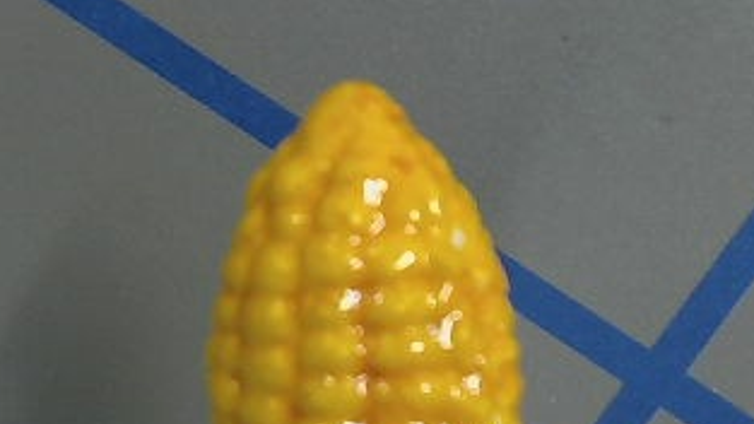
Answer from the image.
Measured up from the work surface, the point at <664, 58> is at 0.0 cm.
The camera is 26.3 cm above the work surface.
